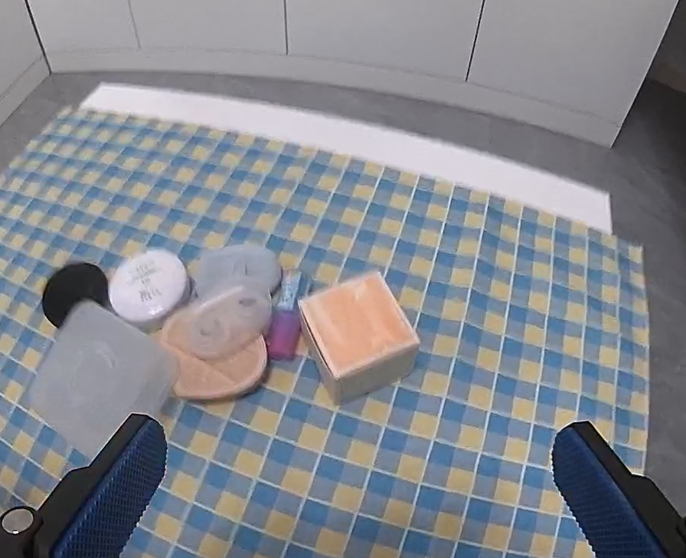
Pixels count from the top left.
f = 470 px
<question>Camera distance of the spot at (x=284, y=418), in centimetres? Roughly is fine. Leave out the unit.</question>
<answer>26</answer>
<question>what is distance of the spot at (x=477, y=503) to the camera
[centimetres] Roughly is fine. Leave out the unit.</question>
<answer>24</answer>
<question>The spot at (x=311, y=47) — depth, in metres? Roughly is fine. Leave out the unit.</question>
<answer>1.11</answer>
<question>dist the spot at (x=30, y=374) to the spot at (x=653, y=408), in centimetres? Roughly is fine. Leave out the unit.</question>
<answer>95</answer>
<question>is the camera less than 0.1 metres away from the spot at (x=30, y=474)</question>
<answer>no</answer>
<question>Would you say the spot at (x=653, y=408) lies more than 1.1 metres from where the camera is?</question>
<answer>no</answer>
